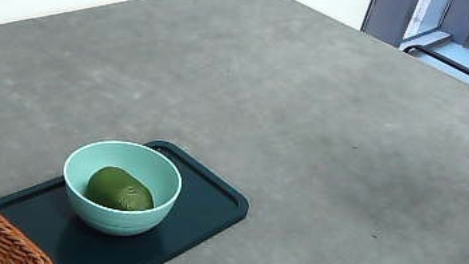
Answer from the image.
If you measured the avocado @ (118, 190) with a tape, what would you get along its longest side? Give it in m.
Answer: It comes to about 0.070 m.
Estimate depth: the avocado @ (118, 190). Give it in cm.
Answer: That's 62.1 cm.
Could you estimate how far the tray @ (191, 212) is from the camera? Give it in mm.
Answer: I'd estimate 674 mm.
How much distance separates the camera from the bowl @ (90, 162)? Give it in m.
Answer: About 0.648 m from the camera.
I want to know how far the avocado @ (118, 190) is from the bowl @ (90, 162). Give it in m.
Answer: I get 0.051 m.
